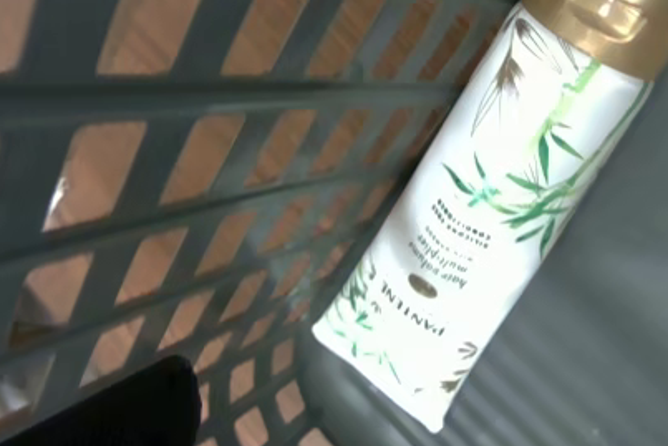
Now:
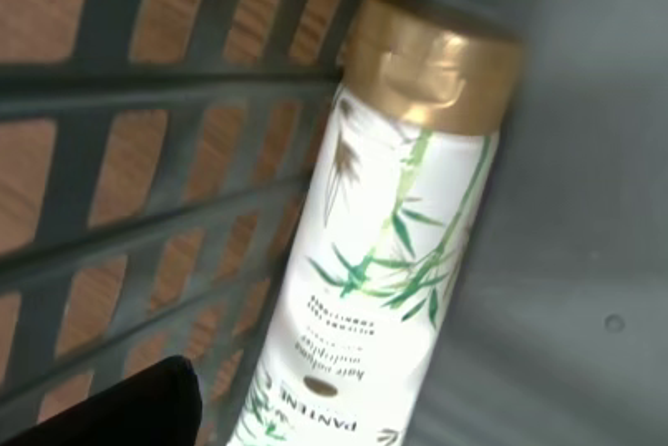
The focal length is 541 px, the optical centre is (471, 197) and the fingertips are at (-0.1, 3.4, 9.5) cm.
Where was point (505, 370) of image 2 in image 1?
[592, 317]
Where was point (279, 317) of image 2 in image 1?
[398, 214]
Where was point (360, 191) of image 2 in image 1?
[516, 107]
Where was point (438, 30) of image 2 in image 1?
out of view
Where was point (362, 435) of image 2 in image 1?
[446, 342]
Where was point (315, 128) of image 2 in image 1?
[480, 45]
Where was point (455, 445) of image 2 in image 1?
[523, 375]
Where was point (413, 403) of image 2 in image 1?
[499, 324]
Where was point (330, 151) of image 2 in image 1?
[494, 65]
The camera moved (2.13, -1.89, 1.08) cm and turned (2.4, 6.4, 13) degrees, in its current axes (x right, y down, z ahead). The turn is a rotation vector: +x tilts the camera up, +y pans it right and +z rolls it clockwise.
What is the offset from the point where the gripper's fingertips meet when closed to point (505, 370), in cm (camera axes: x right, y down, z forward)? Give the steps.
Same point in image 1: (592, 317)
Lens distortion: small
With the camera's turn undone = (592, 317) rotated by (-2.4, -6.4, -13) degrees = (557, 315)
Parallax in y = 315 − 370 = -55 px
Pixels from centre = 315 − 197 = 118 px
Depth = (focal length × move down − pixels from centre × move ahead) ÷ parallax = (541 × (-1.89) − 118 × 1.08) ÷ (-55) = (-1022.49 − 127.44) ÷ (-55) = -1149.93 ÷ (-55) = 20.9 cm
Right of the camera = (x − centre x) × depth ÷ focal length = (505 − 471) × 20.9 ÷ 541 = 1.3 cm
Down from the camera = (y − centre y) × depth ÷ focal length = (370 − 197) × 20.9 ÷ 541 = 6.7 cm
Offset = (right, down, depth) − fingertips = (1.3, 6.7, 20.9) − (-0.1, 3.4, 9.5) = (1.4, 3.3, 11.4) cm
Between the fingers? no
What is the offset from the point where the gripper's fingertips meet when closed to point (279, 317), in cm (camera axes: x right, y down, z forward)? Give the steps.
Same point in image 1: (398, 214)
Lens distortion: small
With the camera's turn undone = (398, 214) rotated by (-2.4, -6.4, -13) degrees = (344, 260)
Parallax in x = 344 − 279 = 65 px
Pixels from centre = 344 − 471 = -127 px
Depth = (focal length × move right − pixels from centre × move ahead) ÷ parallax = (541 × 2.13 − (-127) × 1.08) ÷ 65 = (1152.33 − (-137.16)) ÷ 65 = 1289.49 ÷ 65 = 19.8 cm
Right of the camera = (x − centre x) × depth ÷ focal length = (279 − 471) × 19.8 ÷ 541 = -7.0 cm
Down from the camera = (y − centre y) × depth ÷ focal length = (317 − 197) × 19.8 ÷ 541 = 4.4 cm
Offset = (right, down, depth) − fingertips = (-7.0, 4.4, 19.8) − (-0.1, 3.4, 9.5) = (-6.9, 1.0, 10.3) cm
Between the fingers? no
